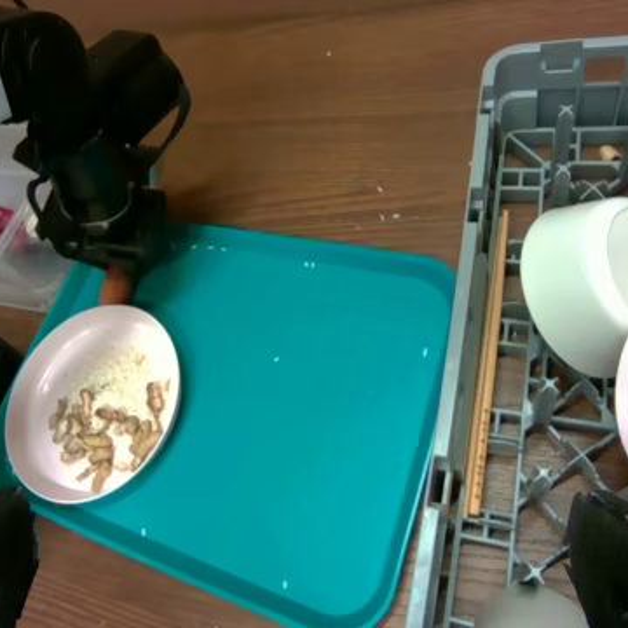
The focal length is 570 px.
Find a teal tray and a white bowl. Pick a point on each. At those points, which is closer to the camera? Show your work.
Teal tray: at (266, 511), depth ~ 44.4 cm
White bowl: at (110, 334), depth ~ 55.7 cm
Depths: 44.4 < 55.7
Closer to the camera: teal tray
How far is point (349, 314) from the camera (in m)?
0.495
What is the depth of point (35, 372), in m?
0.558
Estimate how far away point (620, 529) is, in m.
0.080
